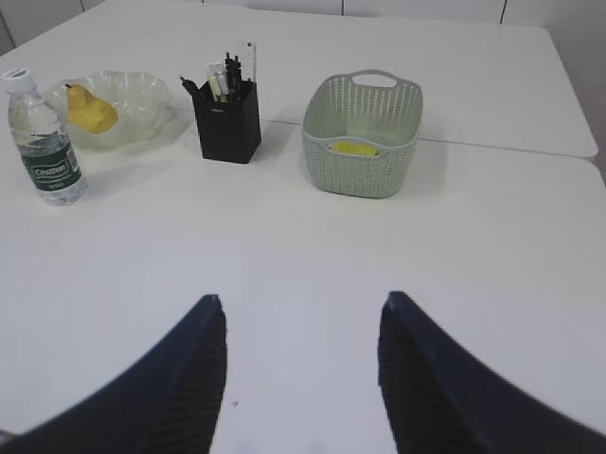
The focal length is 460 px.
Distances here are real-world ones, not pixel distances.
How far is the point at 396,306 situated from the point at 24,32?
6.206 feet

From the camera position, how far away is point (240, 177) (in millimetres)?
673

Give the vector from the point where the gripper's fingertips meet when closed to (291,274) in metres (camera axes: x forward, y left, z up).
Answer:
(0.405, 0.014, -0.049)

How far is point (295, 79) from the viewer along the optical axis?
92.7 centimetres

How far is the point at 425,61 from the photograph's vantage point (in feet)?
3.223

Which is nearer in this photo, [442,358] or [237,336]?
[442,358]

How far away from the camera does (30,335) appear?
0.471 m

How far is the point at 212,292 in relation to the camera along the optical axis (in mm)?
508

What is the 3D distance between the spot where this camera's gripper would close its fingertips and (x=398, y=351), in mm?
30

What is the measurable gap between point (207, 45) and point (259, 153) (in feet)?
1.567

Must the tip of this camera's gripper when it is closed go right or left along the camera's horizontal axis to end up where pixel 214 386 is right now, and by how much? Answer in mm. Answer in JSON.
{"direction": "left", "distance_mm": 19}

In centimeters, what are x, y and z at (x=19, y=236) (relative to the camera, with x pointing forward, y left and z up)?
(58.3, 35.5, -3.5)

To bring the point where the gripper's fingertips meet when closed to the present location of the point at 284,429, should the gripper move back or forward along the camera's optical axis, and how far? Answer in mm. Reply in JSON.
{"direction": "forward", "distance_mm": 272}

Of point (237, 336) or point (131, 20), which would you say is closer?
point (237, 336)

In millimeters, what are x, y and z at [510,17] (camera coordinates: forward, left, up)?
(1121, -493, 459)

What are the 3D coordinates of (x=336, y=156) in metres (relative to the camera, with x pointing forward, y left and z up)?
(0.588, -0.041, 0.067)

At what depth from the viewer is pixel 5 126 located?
0.794m

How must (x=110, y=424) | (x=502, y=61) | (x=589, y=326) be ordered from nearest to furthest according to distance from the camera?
(x=110, y=424) < (x=589, y=326) < (x=502, y=61)

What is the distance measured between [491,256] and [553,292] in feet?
0.238

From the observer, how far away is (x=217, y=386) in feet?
0.349

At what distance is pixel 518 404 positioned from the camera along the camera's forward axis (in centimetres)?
7.1

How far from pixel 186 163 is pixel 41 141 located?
0.194 m

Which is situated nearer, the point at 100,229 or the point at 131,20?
the point at 100,229

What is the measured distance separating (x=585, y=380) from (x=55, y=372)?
48.6cm

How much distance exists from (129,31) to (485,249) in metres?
1.001

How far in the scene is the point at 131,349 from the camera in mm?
456

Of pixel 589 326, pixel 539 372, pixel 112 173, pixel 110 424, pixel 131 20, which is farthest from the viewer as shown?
pixel 131 20
